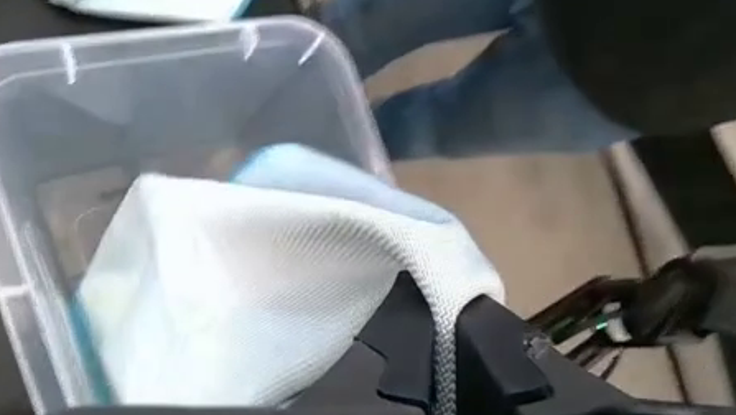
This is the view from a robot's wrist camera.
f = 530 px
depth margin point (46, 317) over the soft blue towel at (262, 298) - 10.9 centimetres
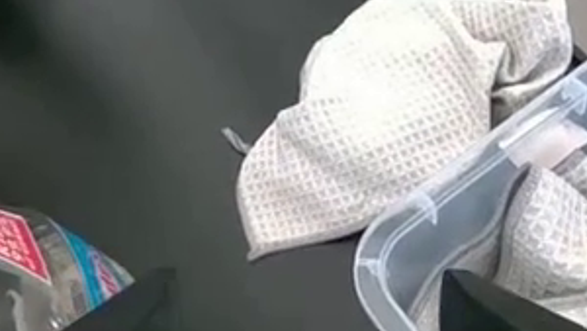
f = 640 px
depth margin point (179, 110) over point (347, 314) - 10.1 centimetres
